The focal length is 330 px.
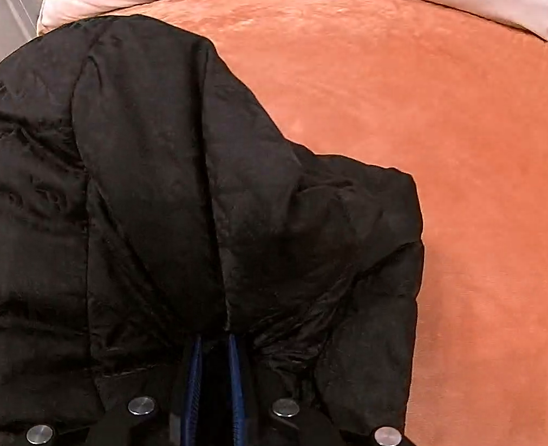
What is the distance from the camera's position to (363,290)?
12.7cm

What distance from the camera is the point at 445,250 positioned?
191 mm

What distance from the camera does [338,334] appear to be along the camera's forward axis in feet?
0.391

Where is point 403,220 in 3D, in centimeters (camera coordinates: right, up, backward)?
(5.8, 0.2, -14.0)

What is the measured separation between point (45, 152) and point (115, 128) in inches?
1.40

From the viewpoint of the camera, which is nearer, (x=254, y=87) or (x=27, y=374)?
(x=27, y=374)

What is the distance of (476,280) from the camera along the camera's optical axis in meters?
0.178

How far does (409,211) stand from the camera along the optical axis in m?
0.145

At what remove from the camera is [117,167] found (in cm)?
11.7

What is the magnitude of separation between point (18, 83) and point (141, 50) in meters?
0.068

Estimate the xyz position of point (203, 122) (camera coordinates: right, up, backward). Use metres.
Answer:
(-0.027, 0.040, -0.127)

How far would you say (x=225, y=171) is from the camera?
12.0 centimetres

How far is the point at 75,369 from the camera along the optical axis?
9.7 centimetres

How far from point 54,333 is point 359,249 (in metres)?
0.120

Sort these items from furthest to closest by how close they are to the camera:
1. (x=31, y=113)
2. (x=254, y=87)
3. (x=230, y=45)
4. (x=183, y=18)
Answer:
1. (x=183, y=18)
2. (x=230, y=45)
3. (x=254, y=87)
4. (x=31, y=113)

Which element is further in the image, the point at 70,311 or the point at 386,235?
the point at 386,235

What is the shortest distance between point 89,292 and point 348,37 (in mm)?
416
